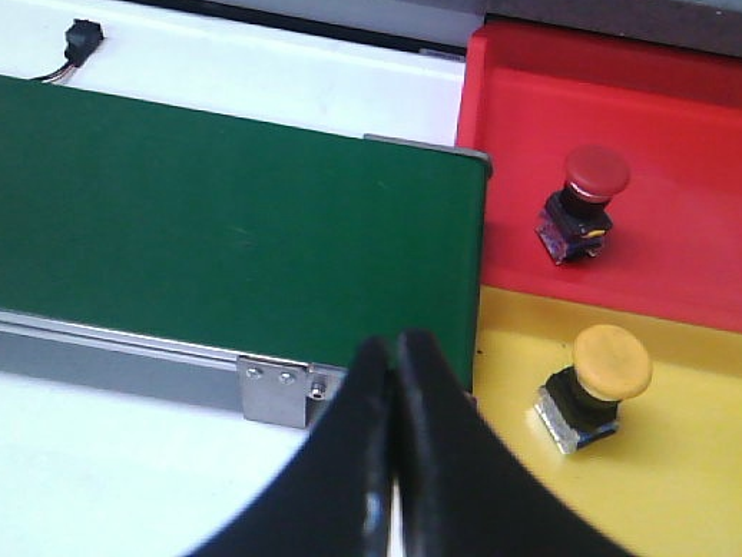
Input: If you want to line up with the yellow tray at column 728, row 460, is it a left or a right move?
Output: right
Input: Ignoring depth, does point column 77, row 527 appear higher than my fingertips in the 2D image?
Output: no
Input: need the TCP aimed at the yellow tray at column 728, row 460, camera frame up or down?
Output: down
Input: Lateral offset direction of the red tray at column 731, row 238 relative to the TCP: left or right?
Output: right
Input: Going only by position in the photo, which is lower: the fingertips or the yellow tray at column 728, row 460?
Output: the yellow tray at column 728, row 460
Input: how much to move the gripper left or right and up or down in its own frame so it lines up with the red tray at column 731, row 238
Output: 22.9 cm right; 12.8 cm down
